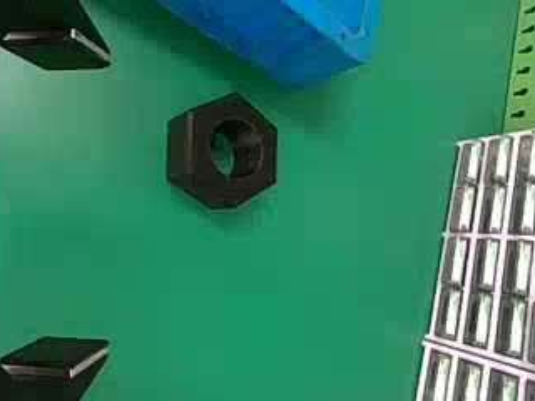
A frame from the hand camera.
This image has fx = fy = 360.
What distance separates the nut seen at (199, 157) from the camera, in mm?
278 millimeters
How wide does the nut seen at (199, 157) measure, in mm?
92 millimeters
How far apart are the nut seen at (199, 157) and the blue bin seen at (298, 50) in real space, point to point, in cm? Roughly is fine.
13 centimeters
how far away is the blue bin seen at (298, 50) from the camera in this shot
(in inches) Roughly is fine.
13 inches
